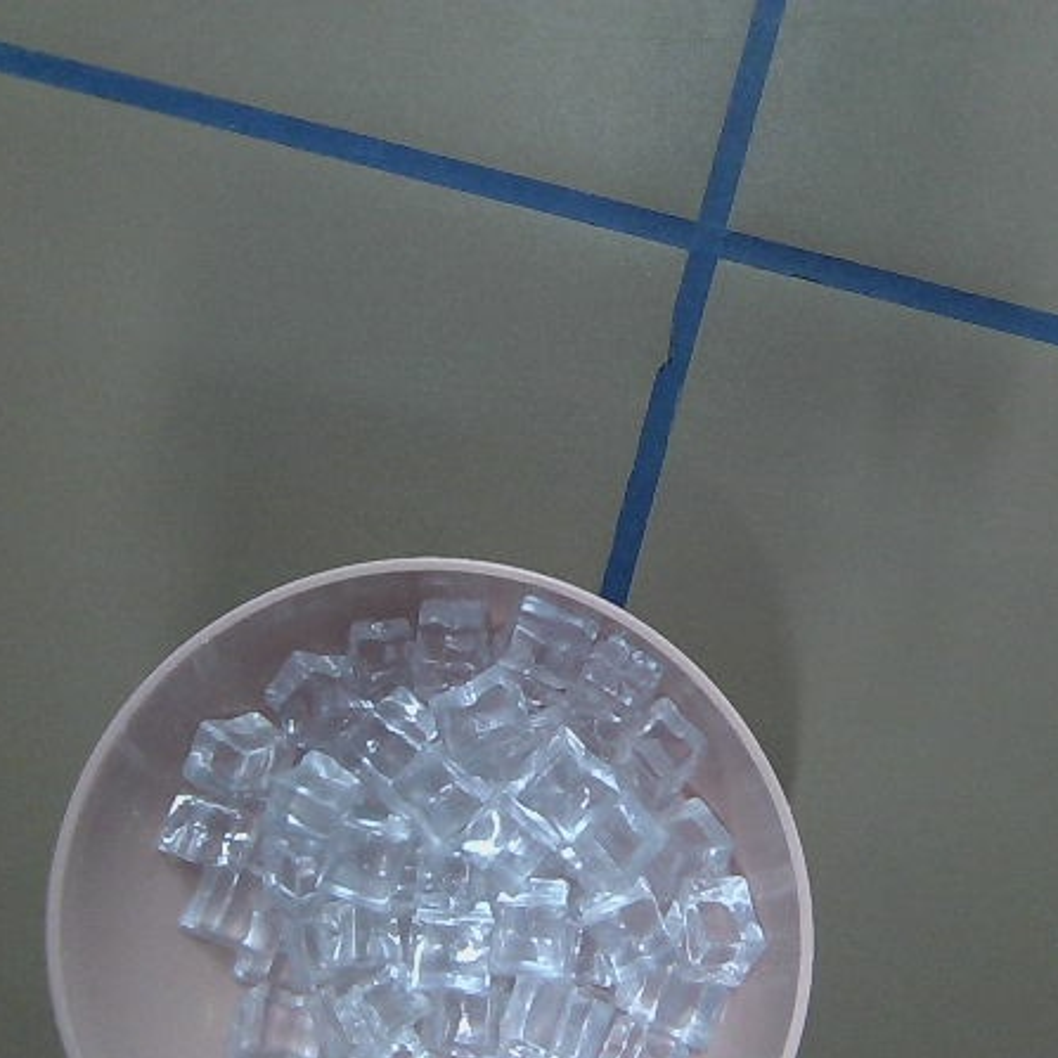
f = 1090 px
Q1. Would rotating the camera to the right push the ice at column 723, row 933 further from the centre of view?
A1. no

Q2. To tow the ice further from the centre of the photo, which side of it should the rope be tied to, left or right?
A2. right

